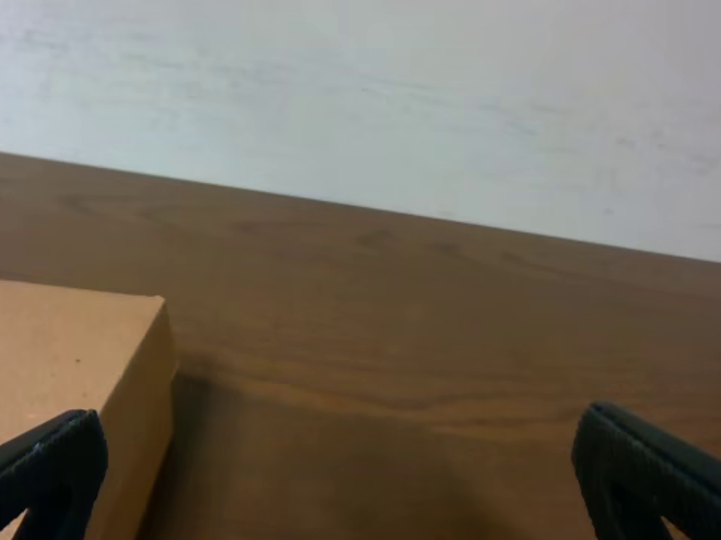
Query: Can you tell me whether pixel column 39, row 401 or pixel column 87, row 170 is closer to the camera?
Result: pixel column 39, row 401
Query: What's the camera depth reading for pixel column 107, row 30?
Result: 52.3 cm
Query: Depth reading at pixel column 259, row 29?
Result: 51.5 cm
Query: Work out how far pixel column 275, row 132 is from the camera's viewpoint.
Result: 57.2 cm
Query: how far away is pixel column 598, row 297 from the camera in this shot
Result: 51.2 cm
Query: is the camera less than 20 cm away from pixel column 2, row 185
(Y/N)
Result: N
